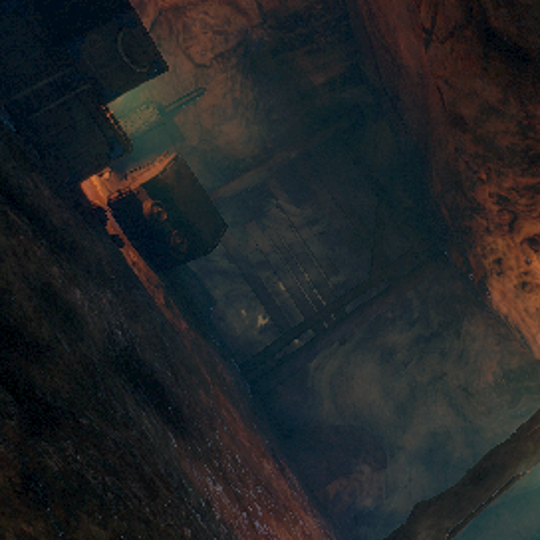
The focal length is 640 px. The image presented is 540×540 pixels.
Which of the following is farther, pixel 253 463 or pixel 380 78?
pixel 380 78

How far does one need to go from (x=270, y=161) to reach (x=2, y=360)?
31.0 ft

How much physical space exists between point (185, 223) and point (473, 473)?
551 cm

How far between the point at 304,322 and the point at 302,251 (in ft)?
4.64

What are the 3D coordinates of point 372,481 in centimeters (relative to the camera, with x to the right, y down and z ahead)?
(195, 381, 1207)

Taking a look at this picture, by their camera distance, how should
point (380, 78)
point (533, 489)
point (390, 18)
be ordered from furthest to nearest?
point (533, 489) → point (380, 78) → point (390, 18)

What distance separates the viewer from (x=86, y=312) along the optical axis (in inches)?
210

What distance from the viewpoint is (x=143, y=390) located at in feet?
19.2

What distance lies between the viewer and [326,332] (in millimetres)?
12220

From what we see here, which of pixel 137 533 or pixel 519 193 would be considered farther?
pixel 519 193

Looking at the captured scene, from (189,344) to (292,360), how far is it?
3.66m

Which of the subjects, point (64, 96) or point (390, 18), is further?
point (390, 18)

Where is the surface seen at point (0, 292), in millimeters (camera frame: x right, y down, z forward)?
(-1539, 98, 4132)

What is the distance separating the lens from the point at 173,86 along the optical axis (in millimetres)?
12759

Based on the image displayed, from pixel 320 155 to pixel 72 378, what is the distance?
397 inches

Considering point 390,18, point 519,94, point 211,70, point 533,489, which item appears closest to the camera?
point 519,94

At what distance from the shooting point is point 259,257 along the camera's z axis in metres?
14.4

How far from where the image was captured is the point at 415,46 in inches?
339

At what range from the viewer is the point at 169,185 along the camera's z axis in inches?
384

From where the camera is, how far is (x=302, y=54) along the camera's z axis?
12.5m

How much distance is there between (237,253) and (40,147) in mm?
5582

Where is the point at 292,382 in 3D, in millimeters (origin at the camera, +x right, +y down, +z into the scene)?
(527, 2092, 12737)

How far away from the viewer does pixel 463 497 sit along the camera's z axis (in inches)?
262
